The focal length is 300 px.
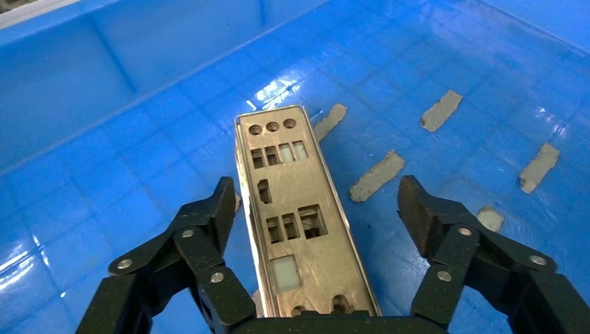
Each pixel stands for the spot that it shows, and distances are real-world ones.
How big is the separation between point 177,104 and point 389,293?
0.812ft

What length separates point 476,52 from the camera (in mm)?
333

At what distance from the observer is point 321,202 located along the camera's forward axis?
184 millimetres

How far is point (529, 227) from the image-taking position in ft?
0.749

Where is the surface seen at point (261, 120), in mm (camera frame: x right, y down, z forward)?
(-24, -37, 220)

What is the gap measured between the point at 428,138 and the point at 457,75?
0.095m

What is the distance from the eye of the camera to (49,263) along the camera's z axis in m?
0.213

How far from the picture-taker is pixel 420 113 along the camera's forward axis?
0.287 m

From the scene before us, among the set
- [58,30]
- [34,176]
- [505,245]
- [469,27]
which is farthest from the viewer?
[469,27]

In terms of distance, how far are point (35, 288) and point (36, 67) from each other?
156 mm

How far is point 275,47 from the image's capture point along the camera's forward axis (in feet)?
1.100

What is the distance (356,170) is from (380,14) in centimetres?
22.6

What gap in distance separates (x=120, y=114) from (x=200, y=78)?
83 millimetres

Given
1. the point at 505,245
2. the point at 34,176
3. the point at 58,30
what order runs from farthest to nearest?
the point at 34,176, the point at 58,30, the point at 505,245

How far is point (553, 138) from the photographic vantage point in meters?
0.272

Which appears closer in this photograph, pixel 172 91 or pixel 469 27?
pixel 172 91

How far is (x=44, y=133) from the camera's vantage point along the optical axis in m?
0.251

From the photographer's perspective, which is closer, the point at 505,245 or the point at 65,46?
the point at 505,245

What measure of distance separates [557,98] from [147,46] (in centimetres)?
39.1

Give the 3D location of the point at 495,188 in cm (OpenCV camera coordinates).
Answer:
(16.3, 1.5, 24.5)

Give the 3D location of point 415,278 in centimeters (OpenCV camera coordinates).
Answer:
(8.4, 7.6, 21.1)

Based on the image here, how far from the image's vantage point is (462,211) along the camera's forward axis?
0.125 meters

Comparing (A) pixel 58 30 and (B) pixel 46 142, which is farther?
(B) pixel 46 142
